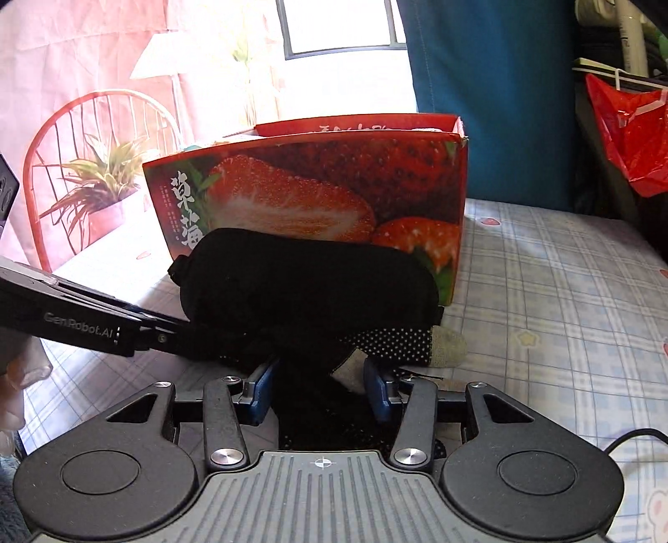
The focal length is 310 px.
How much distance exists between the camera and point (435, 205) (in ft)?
0.617

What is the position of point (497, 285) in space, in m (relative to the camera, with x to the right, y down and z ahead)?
(0.156, -0.006, 0.242)

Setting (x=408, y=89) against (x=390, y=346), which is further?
(x=408, y=89)

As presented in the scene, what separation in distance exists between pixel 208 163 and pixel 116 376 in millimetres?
195

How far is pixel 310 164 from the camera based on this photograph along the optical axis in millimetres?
207

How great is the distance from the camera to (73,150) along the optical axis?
1.381 ft

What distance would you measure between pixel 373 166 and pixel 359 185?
0.056ft

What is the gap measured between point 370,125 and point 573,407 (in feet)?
1.276

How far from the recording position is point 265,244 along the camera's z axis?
23.5 cm

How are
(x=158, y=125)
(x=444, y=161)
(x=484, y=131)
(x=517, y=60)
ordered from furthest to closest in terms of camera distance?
(x=158, y=125)
(x=484, y=131)
(x=517, y=60)
(x=444, y=161)

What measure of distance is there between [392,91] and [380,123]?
5.750 ft

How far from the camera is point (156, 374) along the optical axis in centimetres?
20.8

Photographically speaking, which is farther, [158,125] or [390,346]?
[158,125]

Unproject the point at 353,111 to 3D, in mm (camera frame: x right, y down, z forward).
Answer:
(228, -1193, 1812)

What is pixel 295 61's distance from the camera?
1663 mm

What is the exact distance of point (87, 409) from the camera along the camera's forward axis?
17.9cm

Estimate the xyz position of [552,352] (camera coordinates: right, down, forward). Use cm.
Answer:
(16.4, 4.2, 17.1)

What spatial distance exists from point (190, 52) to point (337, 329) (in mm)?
820

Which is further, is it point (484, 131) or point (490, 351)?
point (484, 131)

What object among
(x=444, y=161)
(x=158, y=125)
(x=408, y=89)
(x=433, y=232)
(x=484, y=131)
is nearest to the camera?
(x=444, y=161)

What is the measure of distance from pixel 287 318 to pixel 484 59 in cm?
46.3

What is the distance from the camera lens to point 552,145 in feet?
1.099

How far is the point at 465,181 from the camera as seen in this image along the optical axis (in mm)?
174
